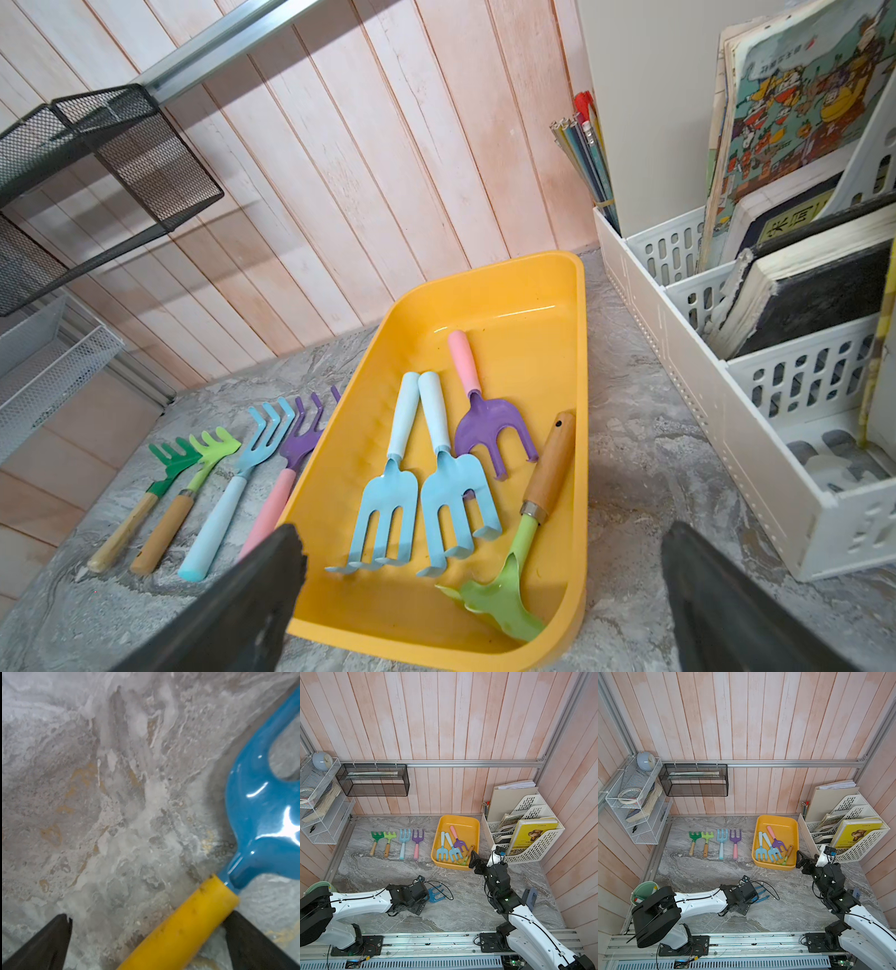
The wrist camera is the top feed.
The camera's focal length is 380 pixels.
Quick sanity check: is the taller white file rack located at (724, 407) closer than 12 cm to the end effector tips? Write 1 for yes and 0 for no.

0

